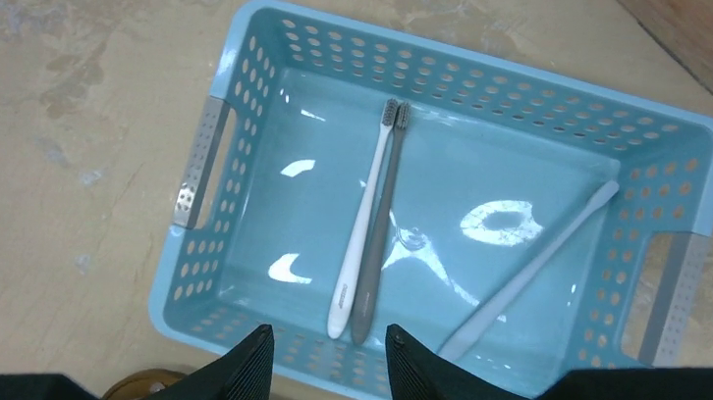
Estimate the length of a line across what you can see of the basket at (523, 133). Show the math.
Actual size ≈ 29.7 cm
Edge pixels: (188, 163), (690, 302)
Size in the image = √((690 − 188)² + (302 − 163)²) = 521 px
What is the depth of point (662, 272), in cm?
27.3
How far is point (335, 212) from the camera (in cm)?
32.8
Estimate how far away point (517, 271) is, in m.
0.32
